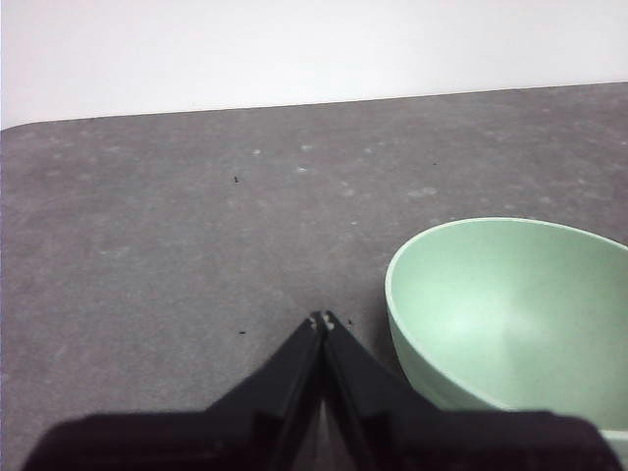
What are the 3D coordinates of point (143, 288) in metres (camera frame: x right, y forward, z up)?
(-0.137, 0.344, -0.041)

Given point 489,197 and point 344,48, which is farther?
point 344,48

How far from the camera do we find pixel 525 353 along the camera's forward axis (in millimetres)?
277

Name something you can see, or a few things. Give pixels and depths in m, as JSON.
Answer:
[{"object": "green bowl", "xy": [510, 305], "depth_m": 0.287}]

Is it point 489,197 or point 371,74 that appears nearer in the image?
point 489,197

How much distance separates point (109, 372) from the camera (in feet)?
0.91

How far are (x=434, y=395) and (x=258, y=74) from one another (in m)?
0.64

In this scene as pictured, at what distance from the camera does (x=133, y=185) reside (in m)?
0.50

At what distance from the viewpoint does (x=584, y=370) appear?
0.825 feet

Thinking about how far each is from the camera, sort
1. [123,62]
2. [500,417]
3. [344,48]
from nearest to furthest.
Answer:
[500,417], [123,62], [344,48]

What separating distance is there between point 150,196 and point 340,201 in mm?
202

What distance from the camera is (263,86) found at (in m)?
0.73

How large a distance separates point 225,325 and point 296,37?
0.54 meters

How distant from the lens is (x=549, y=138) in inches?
23.73

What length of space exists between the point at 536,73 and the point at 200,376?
2.641ft

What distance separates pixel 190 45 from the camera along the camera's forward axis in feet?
2.22

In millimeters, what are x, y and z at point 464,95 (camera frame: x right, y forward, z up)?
(253, 793, 250)

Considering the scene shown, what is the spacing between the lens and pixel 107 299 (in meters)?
0.33
